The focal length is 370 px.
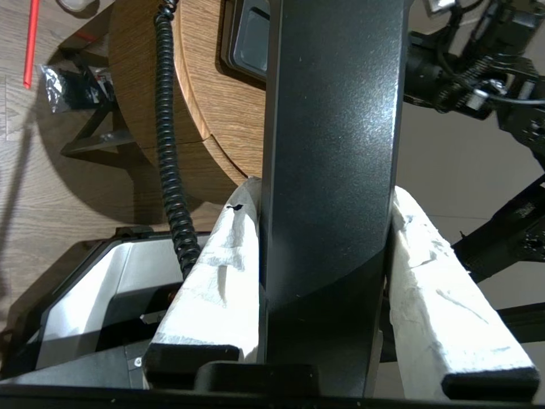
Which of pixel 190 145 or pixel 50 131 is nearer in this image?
pixel 190 145

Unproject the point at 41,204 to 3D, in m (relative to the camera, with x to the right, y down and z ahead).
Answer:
(-0.505, 0.001, 0.825)

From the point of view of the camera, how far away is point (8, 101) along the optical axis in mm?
775

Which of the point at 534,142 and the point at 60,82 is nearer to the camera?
the point at 534,142

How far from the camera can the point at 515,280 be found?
0.833 metres

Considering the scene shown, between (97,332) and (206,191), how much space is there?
35.7cm

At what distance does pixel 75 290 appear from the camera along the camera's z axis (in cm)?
60.3

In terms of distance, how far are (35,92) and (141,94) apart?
0.536 m

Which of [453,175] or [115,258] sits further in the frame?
[453,175]

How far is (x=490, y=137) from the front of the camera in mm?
900

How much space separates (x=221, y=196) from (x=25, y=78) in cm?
61.2

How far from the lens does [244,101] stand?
1.409ft

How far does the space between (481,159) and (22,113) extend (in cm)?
107.2

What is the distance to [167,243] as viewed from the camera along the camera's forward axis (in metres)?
0.711

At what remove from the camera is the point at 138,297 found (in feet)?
2.206

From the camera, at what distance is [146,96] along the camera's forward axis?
419mm

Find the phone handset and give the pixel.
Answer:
(332, 141)

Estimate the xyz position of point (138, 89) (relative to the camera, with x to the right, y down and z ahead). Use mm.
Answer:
(-151, -130, 425)
